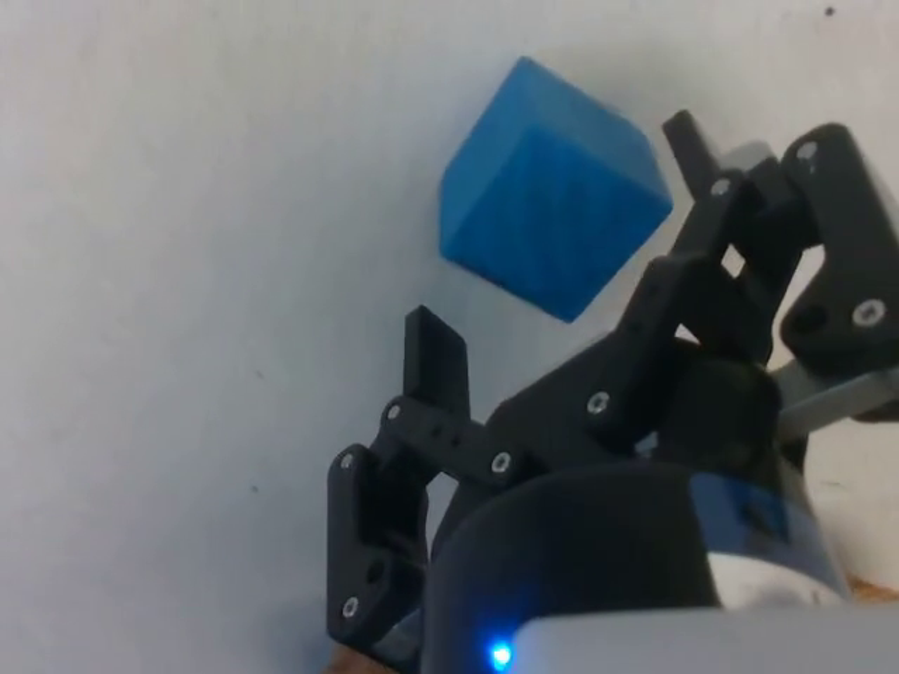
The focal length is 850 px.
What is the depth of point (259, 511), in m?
0.395
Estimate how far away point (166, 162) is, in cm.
28.8
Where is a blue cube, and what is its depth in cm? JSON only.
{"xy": [551, 209], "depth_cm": 23.9}
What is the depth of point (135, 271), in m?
0.315
